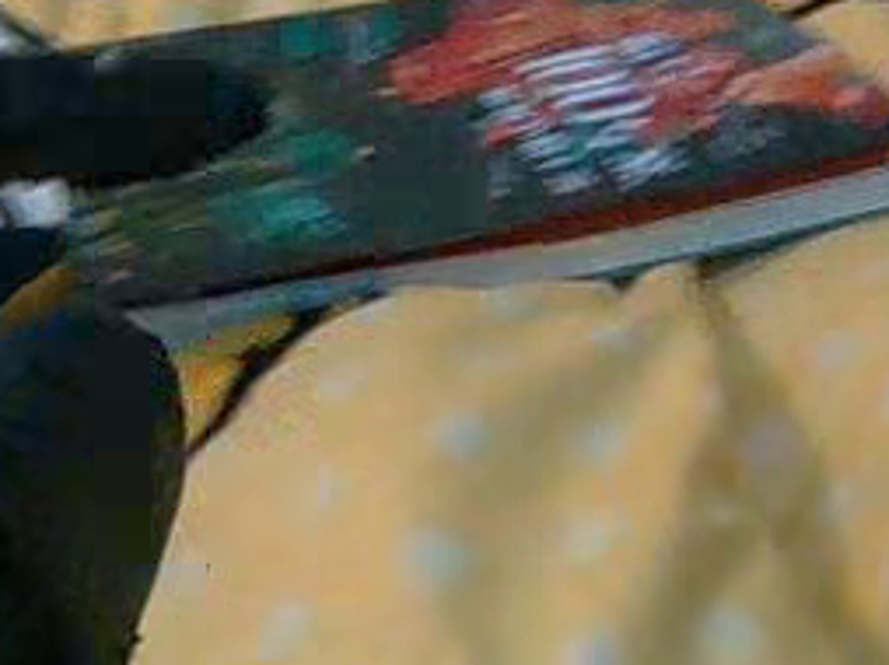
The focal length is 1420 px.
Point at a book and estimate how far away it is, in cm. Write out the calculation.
Position in the image: (607, 124)
Edges: (79, 199), (873, 83)
Size in pixels = √((873 - 79)² + (199 - 83)²) = 802 px
True size ≈ 19.3 cm
Distance from the camera = focal length × true size / size in pixels = 1420 × 19.3 / 802 = 34.2 cm
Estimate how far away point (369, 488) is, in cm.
25.3
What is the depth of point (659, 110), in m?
0.353
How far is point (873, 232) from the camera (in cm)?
32.7
